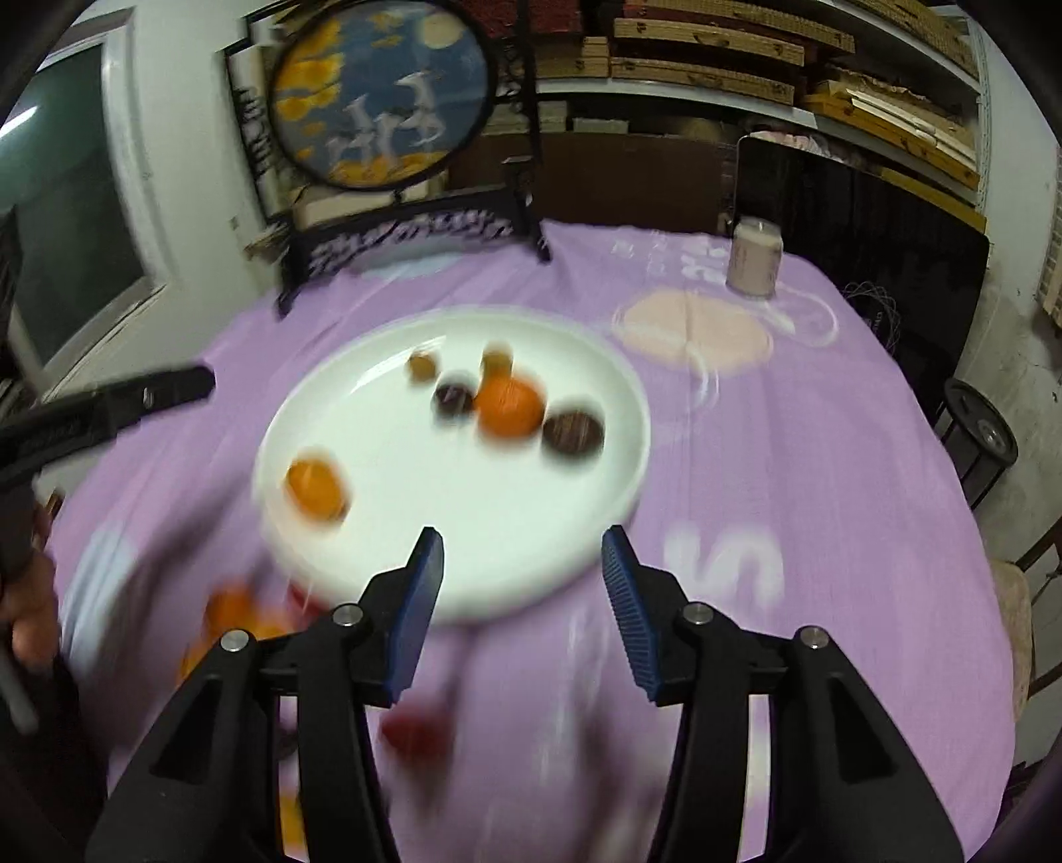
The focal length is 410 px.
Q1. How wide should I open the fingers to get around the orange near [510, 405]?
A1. My estimate is 4.3 cm.

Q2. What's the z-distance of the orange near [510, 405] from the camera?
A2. 24.9 cm or so.

